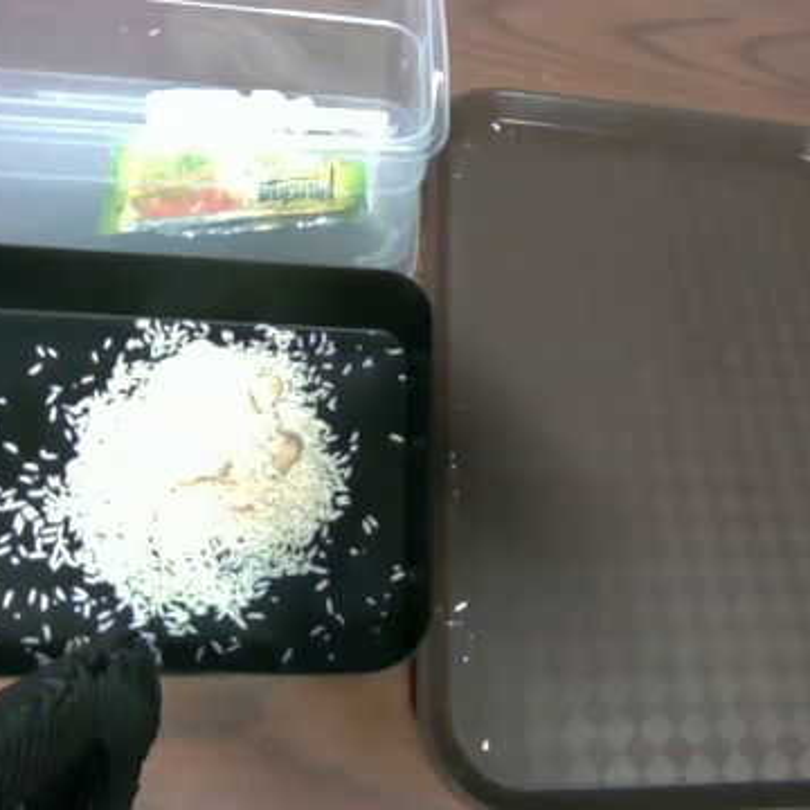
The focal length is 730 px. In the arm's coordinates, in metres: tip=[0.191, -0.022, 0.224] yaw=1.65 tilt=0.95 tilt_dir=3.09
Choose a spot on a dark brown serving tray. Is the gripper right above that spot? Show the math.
Dark brown serving tray: pixel (716, 502)
Going straight down, the gripper lands at: (387, 750)
Gap right in the image ≈ 0.158 m
Gap up in the image ≈ 0.117 m
Image right, in the arm's axes = (cos(yaw), sin(yaw)) = (cos(1.65), sin(1.65)) = (-0.079, 0.997)
Image up, in the arm's axes = (-sin(yaw), cos(yaw)) = (-0.997, -0.079)
Move = gap right × image right + gap up × image up = 0.158 × (-0.079, 0.997) + 0.117 × (-0.997, -0.079) = (-0.129, 0.148) m
Goal = tip + move = (0.191, -0.022) + (-0.129, 0.148) = (0.062, 0.126) m
Distance to move = √((-0.129)² + 0.148²) = 0.196 m
Lined up (within 0.02 m)? 0.196 ≥ 0.02, so no
